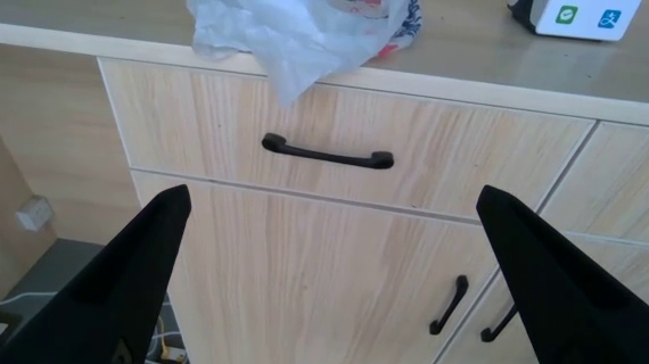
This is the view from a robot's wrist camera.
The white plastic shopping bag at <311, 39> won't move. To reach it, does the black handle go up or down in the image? up
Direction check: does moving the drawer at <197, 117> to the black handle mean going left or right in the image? right
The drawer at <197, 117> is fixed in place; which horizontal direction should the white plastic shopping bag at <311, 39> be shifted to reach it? left
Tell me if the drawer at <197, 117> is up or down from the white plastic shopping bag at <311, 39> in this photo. down
